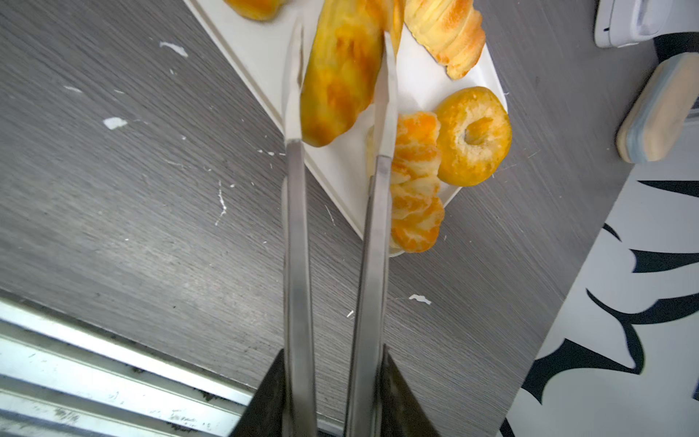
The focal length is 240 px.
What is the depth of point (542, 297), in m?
0.38
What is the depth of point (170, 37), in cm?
16.3
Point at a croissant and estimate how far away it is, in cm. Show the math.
Pixel: (442, 23)
Opposite edges: (416, 39), (485, 39)
Size in the image = 485 - 416 = 69 px
Physical size ~ 6.4 cm
Depth = focal length * physical size / size in the image = 240 * 6.4 / 69 = 22.3 cm
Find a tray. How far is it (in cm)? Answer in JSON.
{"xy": [251, 43], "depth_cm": 17.8}
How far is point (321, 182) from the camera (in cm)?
21.3
